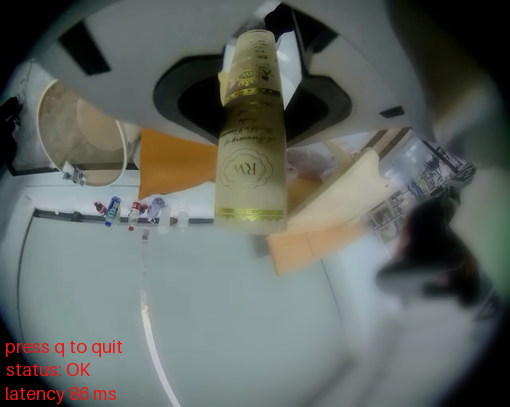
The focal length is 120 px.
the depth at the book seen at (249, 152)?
~74 mm.
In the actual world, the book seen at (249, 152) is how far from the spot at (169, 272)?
~970 mm.
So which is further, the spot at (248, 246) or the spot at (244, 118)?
The spot at (248, 246).
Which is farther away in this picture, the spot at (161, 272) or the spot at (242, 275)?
The spot at (242, 275).
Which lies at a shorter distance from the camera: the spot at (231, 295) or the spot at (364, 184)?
The spot at (364, 184).
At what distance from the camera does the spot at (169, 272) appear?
~669 mm.
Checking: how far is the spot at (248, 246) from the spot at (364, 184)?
~938 mm.
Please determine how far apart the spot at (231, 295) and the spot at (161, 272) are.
~521 mm.
